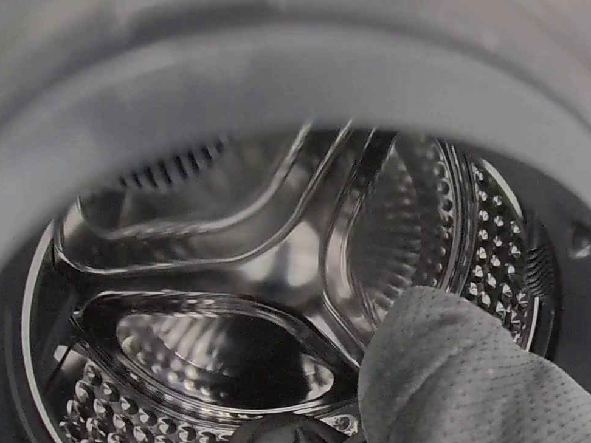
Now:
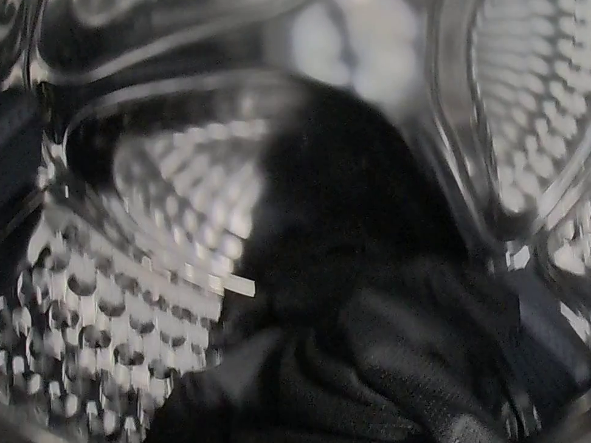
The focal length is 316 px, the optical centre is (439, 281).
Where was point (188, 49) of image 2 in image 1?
[175, 265]
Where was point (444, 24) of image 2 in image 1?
[326, 248]
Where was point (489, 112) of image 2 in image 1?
[361, 287]
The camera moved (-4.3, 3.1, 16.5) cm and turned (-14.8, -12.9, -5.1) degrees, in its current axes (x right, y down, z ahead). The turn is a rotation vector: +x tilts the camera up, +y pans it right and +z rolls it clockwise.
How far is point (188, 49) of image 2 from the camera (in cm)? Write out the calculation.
Match in image 1: (175, 265)
Lens distortion: too large to triangulate
Depth by eye ≈ 13.2 cm
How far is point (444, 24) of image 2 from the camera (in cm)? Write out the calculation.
Match in image 1: (326, 248)
Lens distortion: too large to triangulate
Depth by eye ≈ 16.4 cm
